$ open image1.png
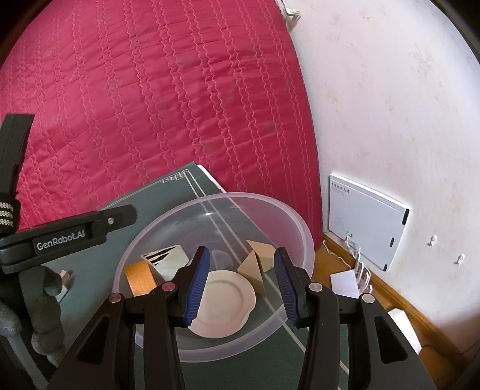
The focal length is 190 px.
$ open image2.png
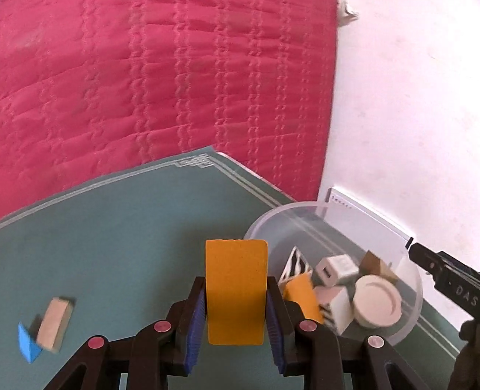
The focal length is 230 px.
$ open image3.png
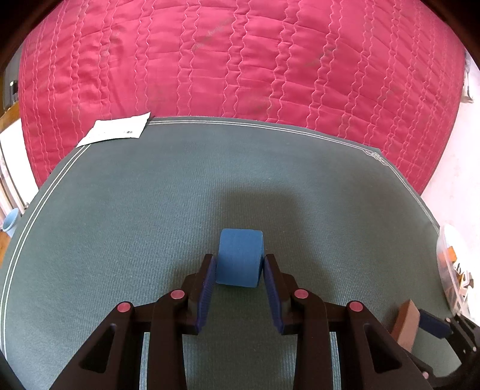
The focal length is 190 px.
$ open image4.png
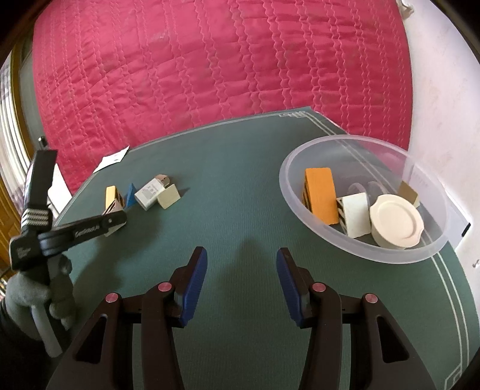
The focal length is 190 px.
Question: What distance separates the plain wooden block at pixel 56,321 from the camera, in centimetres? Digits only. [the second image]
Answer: 14.8

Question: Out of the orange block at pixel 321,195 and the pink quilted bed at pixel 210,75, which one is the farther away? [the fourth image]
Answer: pink quilted bed

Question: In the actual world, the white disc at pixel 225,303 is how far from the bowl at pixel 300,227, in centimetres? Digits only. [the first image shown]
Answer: 10.1

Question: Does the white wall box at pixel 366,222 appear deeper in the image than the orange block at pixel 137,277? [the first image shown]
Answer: Yes.

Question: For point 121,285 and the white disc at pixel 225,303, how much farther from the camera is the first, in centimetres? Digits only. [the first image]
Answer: 2.4

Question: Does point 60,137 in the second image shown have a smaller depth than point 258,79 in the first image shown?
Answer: Yes.

